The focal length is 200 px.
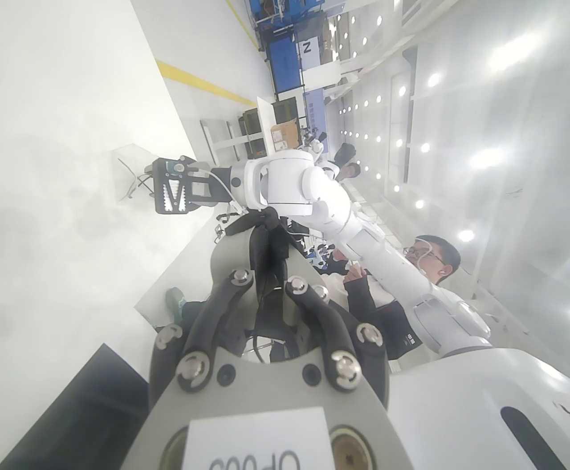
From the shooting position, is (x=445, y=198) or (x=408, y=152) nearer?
(x=445, y=198)

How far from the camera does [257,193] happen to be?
332 mm

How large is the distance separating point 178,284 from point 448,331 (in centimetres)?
138.8

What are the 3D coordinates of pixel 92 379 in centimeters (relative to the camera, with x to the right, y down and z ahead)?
(-46.9, 37.8, 51.3)

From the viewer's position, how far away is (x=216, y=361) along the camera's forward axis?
65mm

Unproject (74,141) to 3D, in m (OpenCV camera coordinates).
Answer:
(-0.281, -0.129, 0.279)

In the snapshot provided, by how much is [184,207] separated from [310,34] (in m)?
6.819

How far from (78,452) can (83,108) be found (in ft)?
2.364

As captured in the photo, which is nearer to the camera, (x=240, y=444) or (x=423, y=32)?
(x=240, y=444)

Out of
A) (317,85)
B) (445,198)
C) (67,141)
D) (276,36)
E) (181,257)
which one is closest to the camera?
(67,141)

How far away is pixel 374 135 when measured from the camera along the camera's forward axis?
6323mm

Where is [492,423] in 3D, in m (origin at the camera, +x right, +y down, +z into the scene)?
(0.283, 0.246, 0.257)

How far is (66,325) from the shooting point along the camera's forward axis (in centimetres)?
24.3

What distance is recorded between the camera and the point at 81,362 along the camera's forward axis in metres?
0.249

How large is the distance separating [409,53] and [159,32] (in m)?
5.888

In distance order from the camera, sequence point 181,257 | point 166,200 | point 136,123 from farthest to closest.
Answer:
point 181,257, point 136,123, point 166,200

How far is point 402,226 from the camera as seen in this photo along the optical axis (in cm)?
568.1

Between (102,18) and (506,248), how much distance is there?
209.00 inches

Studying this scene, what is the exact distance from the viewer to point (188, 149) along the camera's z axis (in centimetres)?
54.2

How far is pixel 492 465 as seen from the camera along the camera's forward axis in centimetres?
22.9

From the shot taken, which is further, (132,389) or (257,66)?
(257,66)

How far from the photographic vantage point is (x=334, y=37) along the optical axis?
5.660 metres

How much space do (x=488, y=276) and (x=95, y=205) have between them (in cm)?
555.0
